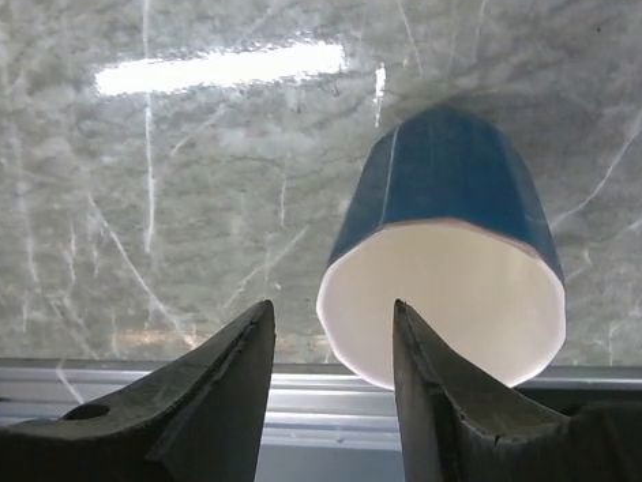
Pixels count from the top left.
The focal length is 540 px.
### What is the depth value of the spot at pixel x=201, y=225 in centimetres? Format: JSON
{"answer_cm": 31.9}

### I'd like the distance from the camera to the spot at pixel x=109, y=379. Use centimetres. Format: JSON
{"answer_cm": 43.6}

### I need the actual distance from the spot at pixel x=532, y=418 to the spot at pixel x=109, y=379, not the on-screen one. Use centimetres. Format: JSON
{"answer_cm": 42.4}

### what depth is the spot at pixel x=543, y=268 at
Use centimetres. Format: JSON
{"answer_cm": 15.4}

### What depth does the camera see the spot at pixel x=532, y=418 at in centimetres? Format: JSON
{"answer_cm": 7.1}

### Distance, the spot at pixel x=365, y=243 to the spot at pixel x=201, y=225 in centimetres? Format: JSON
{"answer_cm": 18.0}

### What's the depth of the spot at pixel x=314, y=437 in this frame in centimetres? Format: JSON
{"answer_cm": 43.2}

